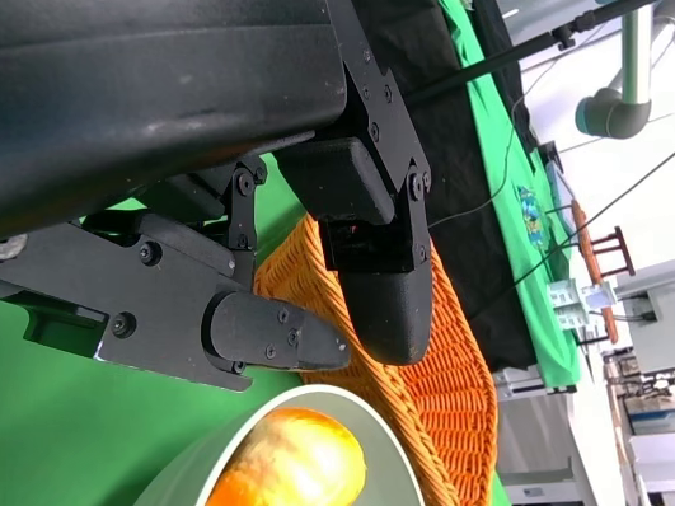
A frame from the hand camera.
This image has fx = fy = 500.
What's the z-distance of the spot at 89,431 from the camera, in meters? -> 0.244
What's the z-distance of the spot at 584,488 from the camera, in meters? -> 1.219
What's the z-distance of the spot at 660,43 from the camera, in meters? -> 1.457
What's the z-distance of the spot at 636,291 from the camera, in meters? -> 1.502
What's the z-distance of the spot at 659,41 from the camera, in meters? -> 1.454
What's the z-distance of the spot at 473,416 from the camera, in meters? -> 0.501
